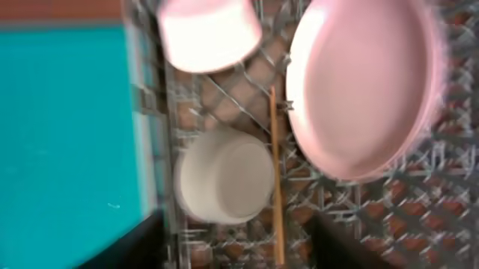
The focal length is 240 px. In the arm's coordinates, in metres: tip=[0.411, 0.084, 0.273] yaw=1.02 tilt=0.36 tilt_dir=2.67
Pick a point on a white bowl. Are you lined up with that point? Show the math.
White bowl: at (225, 168)
Spot straight below the gripper: (243, 154)
Offset right in the image ≈ -0.018 m
Offset up in the image ≈ -0.013 m
Image right, in the arm's axes = (cos(yaw), sin(yaw)) = (cos(1.02), sin(1.02)) = (0.523, 0.852)
Image up, in the arm's axes = (-sin(yaw), cos(yaw)) = (-0.852, 0.523)
Move = offset right · image right + offset up · image up = -0.018 · (0.523, 0.852) + (-0.013) · (-0.852, 0.523) = (0.002, -0.022) m
Target = tip + move = (0.411, 0.084) + (0.002, -0.022) = (0.413, 0.062) m
Distance to move = √(0.002² + (-0.022)²) = 0.022 m
Lined up (within 0.02 m)? 0.022 ≥ 0.02, so no
